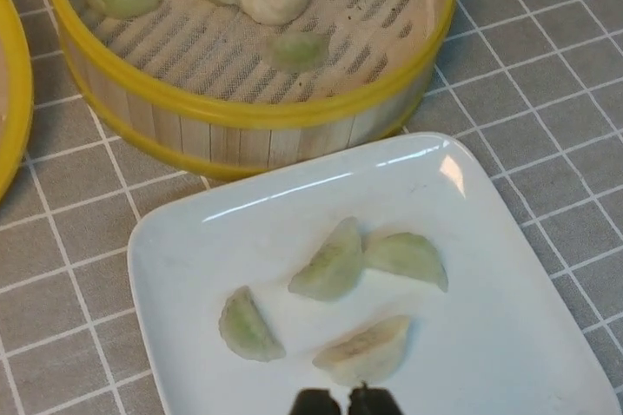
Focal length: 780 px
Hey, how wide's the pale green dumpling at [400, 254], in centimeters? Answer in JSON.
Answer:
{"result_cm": 2.7}
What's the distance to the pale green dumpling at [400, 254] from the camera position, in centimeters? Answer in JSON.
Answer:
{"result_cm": 46.5}
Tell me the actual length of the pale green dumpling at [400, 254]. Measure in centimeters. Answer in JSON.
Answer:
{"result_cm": 4.6}
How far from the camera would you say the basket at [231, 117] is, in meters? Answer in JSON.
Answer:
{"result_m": 0.441}
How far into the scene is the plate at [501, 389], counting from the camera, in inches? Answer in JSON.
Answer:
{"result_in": 17.9}
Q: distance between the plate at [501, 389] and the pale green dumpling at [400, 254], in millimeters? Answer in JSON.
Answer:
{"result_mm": 97}
